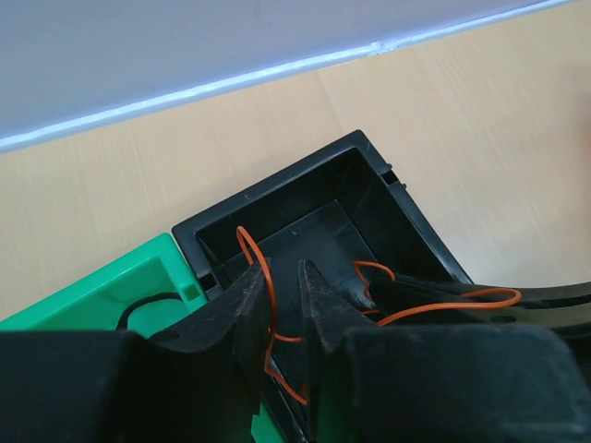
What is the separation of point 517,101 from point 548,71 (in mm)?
47

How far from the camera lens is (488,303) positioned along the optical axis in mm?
145

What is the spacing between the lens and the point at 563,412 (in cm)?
2.9

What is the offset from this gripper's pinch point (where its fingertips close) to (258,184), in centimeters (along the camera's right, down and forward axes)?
(-1.5, -3.9, 4.3)

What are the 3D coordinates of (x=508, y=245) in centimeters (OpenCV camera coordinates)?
(16.0, 1.5, 27.2)

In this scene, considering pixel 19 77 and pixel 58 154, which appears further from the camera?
pixel 58 154

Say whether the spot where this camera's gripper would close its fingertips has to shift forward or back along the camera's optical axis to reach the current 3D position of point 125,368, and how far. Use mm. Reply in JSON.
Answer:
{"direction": "back", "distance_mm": 116}

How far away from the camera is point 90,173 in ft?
0.894

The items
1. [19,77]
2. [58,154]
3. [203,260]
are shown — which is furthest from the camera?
[58,154]

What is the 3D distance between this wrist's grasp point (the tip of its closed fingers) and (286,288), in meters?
0.105

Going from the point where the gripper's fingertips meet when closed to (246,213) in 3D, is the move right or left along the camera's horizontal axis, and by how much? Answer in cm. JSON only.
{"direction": "left", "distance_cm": 2.2}

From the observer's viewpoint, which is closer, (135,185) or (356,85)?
(135,185)

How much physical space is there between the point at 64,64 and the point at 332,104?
0.195 metres

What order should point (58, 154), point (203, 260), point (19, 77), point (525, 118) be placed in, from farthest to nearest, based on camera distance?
1. point (525, 118)
2. point (58, 154)
3. point (19, 77)
4. point (203, 260)

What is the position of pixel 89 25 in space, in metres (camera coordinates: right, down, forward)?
(-0.128, -0.124, 0.219)

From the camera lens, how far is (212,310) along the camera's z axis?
9.1cm

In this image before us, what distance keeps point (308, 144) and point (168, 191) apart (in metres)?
0.114

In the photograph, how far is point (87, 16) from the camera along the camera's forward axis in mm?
213

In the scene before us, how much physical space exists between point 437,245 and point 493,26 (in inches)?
10.55

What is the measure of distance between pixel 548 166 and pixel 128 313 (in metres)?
0.336

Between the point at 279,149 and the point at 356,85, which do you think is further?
the point at 356,85

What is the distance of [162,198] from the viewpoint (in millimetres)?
270

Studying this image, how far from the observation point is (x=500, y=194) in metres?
0.284

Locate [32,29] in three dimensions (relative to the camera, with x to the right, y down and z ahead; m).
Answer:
(-0.156, -0.116, 0.211)

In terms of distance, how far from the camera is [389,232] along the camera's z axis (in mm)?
220

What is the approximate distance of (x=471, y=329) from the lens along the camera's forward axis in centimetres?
3.5
